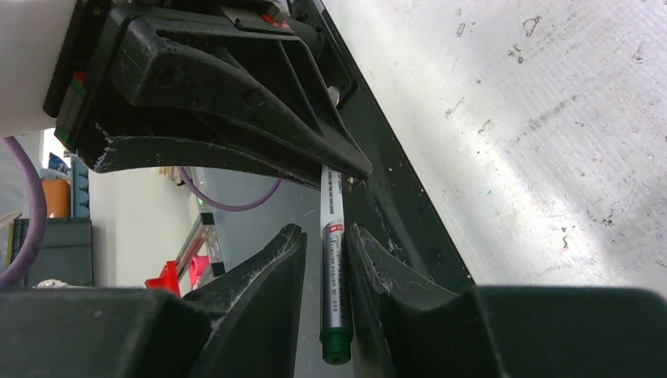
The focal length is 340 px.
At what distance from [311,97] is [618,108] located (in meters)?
0.19

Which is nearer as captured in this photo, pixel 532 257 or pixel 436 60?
pixel 532 257

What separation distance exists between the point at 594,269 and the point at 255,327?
0.25 meters

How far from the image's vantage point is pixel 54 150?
245.4 centimetres

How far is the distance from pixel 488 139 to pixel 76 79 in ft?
0.88

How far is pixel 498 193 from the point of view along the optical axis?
0.27 meters

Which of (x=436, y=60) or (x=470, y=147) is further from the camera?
(x=436, y=60)

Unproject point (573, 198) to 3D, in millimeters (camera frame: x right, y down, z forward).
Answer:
(165, 7, 230)

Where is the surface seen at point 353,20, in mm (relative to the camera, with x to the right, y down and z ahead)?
(27, -201, 409)

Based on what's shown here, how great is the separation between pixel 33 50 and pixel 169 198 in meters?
2.61

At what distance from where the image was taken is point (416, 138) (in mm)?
334

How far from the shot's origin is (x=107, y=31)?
0.10 m

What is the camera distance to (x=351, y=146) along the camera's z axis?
18.2 centimetres

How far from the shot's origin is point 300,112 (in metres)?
0.17

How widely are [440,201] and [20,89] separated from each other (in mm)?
289

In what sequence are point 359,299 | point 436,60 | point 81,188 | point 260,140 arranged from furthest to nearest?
point 81,188, point 436,60, point 260,140, point 359,299

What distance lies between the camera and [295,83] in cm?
16.3

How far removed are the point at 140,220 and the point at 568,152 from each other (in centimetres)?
254.6

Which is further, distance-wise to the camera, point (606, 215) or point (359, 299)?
point (606, 215)

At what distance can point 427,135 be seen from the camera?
324 mm

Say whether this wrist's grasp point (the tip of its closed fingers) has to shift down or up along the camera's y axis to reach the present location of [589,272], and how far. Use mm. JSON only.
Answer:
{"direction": "down", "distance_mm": 37}

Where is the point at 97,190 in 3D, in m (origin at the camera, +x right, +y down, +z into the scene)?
(-1.572, 0.017, 2.281)

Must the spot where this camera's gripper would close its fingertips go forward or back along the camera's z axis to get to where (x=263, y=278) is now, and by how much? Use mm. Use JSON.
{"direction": "back", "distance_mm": 67}

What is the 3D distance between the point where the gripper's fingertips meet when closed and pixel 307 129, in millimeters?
45

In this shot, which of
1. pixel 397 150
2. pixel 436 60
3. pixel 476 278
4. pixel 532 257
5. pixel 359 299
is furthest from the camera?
pixel 397 150

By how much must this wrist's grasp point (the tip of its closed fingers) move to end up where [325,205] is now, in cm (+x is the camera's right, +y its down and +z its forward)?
(0.0, -1.1, 0.5)

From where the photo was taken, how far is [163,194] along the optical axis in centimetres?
246.3
